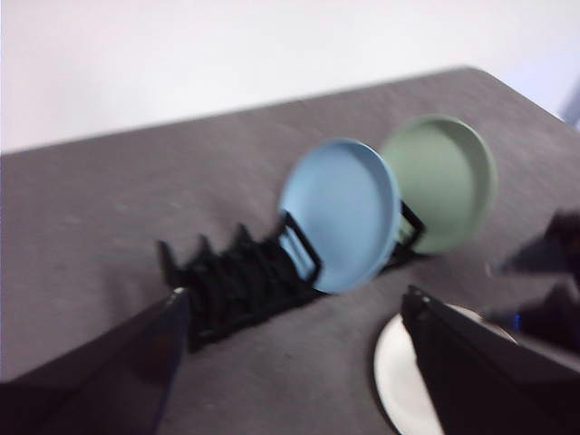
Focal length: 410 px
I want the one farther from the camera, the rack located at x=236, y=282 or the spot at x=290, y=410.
The rack located at x=236, y=282

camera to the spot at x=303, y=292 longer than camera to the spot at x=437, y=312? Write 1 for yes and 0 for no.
1

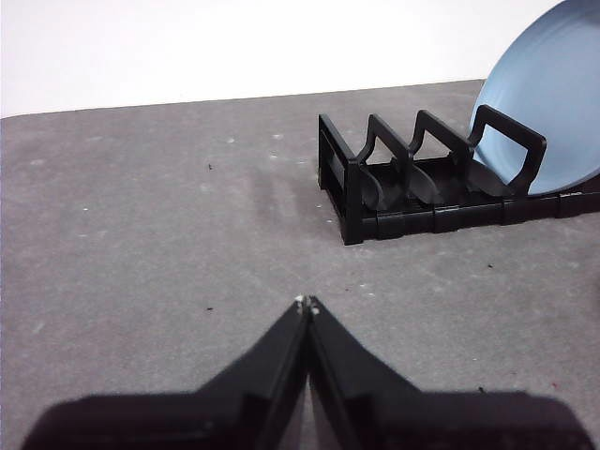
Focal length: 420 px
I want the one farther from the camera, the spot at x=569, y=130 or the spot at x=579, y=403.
The spot at x=569, y=130

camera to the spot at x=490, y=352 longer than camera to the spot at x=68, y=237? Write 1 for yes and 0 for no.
0

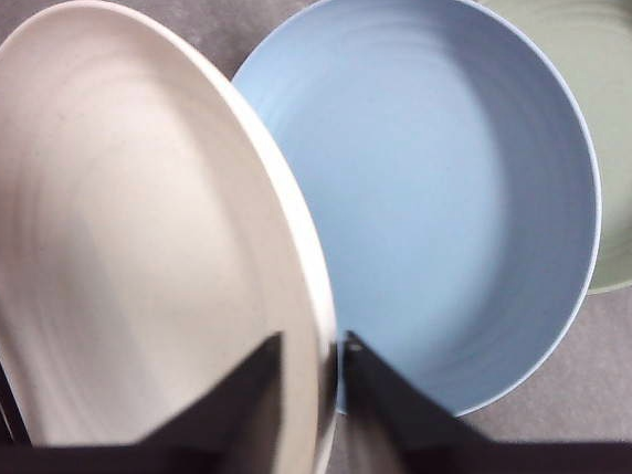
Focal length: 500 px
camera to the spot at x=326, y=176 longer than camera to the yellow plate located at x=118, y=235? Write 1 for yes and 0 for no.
1

